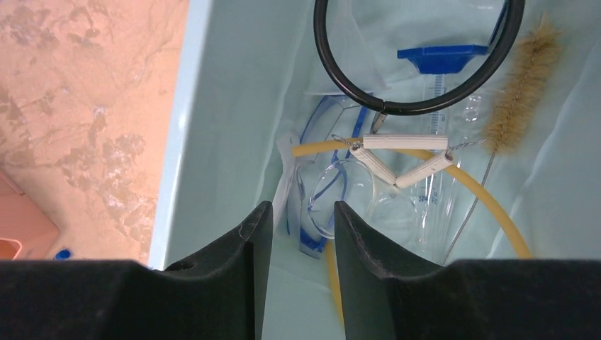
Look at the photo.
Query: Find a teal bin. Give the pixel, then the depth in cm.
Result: 227,106, 16.4 cm
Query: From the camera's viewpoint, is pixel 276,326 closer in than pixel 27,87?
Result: yep
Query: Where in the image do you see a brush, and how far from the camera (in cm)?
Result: 521,85, 21.3 cm
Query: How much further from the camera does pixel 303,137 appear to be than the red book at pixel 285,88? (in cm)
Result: This image doesn't seem to have a red book in it.
